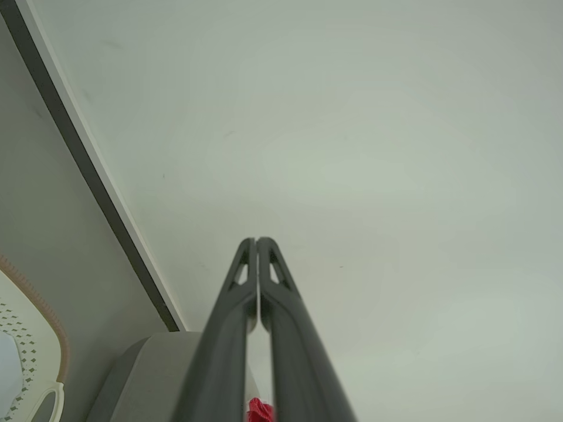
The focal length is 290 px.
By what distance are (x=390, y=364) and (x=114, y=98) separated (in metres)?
1.174

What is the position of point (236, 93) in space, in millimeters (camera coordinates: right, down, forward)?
(-90, -232, 565)

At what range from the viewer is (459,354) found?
100.2cm

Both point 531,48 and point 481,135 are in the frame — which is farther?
point 481,135

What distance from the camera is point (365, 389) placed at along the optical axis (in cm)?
112.2

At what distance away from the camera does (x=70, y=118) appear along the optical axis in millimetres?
566

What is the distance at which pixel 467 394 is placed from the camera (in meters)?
1.138

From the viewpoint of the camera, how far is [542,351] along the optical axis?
3.238 ft

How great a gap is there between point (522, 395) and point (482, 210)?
97.8 cm

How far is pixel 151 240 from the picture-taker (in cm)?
75.1

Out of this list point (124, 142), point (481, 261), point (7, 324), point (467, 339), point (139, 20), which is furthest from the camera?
point (467, 339)

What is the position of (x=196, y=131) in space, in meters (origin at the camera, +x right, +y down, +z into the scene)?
(-0.182, -0.170, 0.602)

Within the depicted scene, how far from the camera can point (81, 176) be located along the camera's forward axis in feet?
2.107

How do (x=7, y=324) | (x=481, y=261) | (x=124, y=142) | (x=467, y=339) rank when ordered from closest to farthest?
(x=7, y=324), (x=124, y=142), (x=481, y=261), (x=467, y=339)

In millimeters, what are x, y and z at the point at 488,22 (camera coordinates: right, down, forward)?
(352, -322, 517)

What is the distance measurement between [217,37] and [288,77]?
0.146m

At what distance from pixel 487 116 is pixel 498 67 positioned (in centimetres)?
8.9

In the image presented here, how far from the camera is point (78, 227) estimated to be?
2.009 ft

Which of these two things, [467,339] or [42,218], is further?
[467,339]

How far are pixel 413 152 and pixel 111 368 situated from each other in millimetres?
875

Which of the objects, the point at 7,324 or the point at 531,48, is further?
the point at 531,48

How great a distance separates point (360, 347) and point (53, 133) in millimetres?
1083

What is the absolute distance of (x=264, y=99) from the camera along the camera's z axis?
22.56 inches
